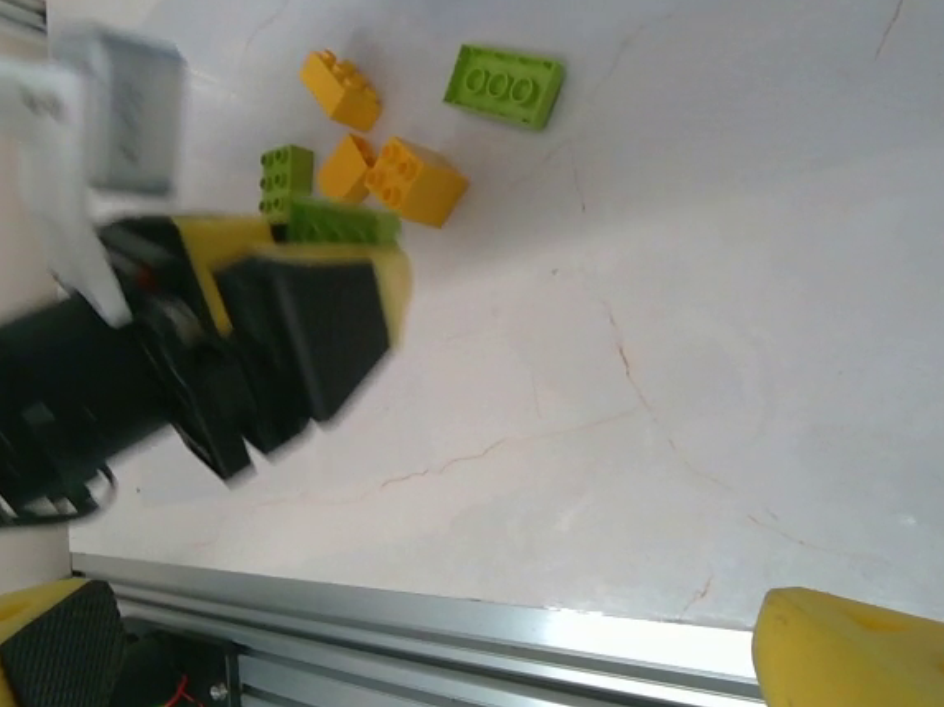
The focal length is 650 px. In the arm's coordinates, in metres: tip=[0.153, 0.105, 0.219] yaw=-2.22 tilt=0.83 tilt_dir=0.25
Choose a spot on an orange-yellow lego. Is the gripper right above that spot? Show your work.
Orange-yellow lego: at (341, 175)
Spot straight below the gripper: (778, 471)
Offset right in the picture: about -0.240 m
Offset up in the picture: about 0.164 m
Picture right, in the arm's axes = (cos(yaw), sin(yaw)) = (cos(-2.22), sin(-2.22)) = (-0.605, -0.797)
Picture up, in the arm's axes = (-sin(yaw), cos(yaw)) = (0.797, -0.605)
Move = offset right * picture right + offset up * picture up = -0.240 * (-0.605, -0.797) + 0.164 * (0.797, -0.605) = (0.276, 0.092) m
Target = tip + move = (0.153, 0.105) + (0.276, 0.092) = (0.429, 0.197) m
Distance to move = sqrt(0.276^2 + 0.092^2) = 0.291 m
Lined up (within 0.02 m)? 0.291 >= 0.02, so no
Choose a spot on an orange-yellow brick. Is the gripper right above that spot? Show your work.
Orange-yellow brick: at (412, 178)
Spot straight below the gripper: (778, 471)
Offset right in the picture: about -0.161 m
Offset up in the picture: about 0.140 m
Picture right, in the arm's axes = (cos(yaw), sin(yaw)) = (cos(-2.22), sin(-2.22)) = (-0.605, -0.797)
Picture up, in the arm's axes = (-sin(yaw), cos(yaw)) = (0.797, -0.605)
Move = offset right * picture right + offset up * picture up = -0.161 * (-0.605, -0.797) + 0.140 * (0.797, -0.605) = (0.209, 0.044) m
Target = tip + move = (0.153, 0.105) + (0.209, 0.044) = (0.362, 0.149) m
Distance to move = sqrt(0.209^2 + 0.044^2) = 0.214 m
Lined up (within 0.02 m)? 0.214 >= 0.02, so no
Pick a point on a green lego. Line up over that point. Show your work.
Green lego: at (287, 165)
Spot straight below the gripper: (778, 471)
Offset right in the picture: about -0.292 m
Offset up in the picture: about 0.181 m
Picture right, in the arm's axes = (cos(yaw), sin(yaw)) = (cos(-2.22), sin(-2.22)) = (-0.605, -0.797)
Picture up, in the arm's axes = (-sin(yaw), cos(yaw)) = (0.797, -0.605)
Move = offset right * picture right + offset up * picture up = -0.292 * (-0.605, -0.797) + 0.181 * (0.797, -0.605) = (0.321, 0.123) m
Target = tip + move = (0.153, 0.105) + (0.321, 0.123) = (0.474, 0.228) m
Distance to move = sqrt(0.321^2 + 0.123^2) = 0.344 m
Lined up already (within 0.02 m)? 0.344 >= 0.02, so no
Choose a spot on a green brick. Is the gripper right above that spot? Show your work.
Green brick: at (503, 84)
Spot straight below the gripper: (778, 471)
Offset right in the picture: about -0.124 m
Offset up in the picture: about 0.188 m
Picture right, in the arm's axes = (cos(yaw), sin(yaw)) = (cos(-2.22), sin(-2.22)) = (-0.605, -0.797)
Picture up, in the arm's axes = (-sin(yaw), cos(yaw)) = (0.797, -0.605)
Move = offset right * picture right + offset up * picture up = -0.124 * (-0.605, -0.797) + 0.188 * (0.797, -0.605) = (0.225, -0.015) m
Target = tip + move = (0.153, 0.105) + (0.225, -0.015) = (0.378, 0.090) m
Distance to move = sqrt(0.225^2 + (-0.015)^2) = 0.225 m
Lined up (within 0.02 m)? 0.225 >= 0.02, so no
